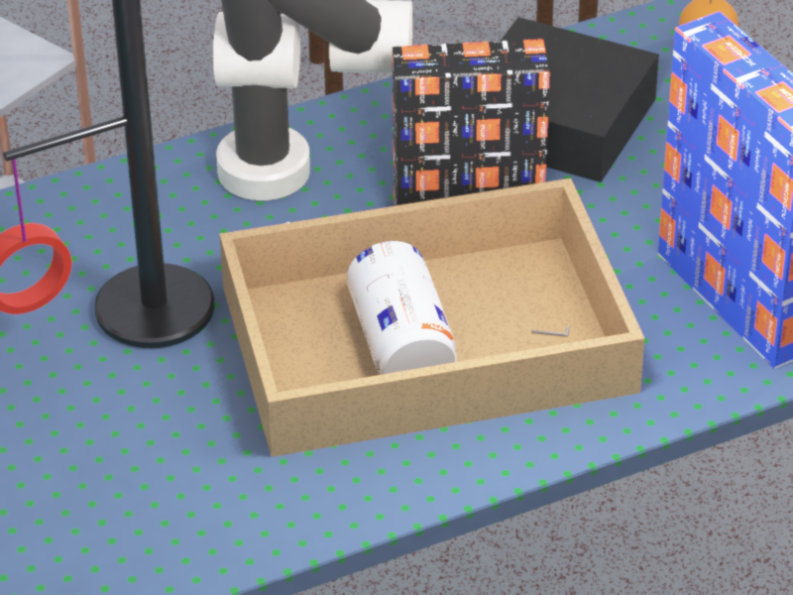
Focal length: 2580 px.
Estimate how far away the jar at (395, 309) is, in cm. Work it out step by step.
Actual size ≈ 8.2 cm
Endpoints: (360, 322), (437, 295)
Size in the image = sqrt((437 - 360)^2 + (322 - 295)^2) = 82 px
Depth = focal length * actual size / size in the image = 2580 * 8.2 / 82 = 258.0 cm
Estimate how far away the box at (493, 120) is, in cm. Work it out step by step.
Actual size ≈ 16.2 cm
Endpoints: (393, 126), (547, 118)
Size in the image = sqrt((547 - 393)^2 + (126 - 118)^2) = 154 px
Depth = focal length * actual size / size in the image = 2580 * 16.2 / 154 = 271.4 cm
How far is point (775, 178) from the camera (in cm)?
250.5
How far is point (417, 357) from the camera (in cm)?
256.9
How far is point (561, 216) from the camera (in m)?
2.769
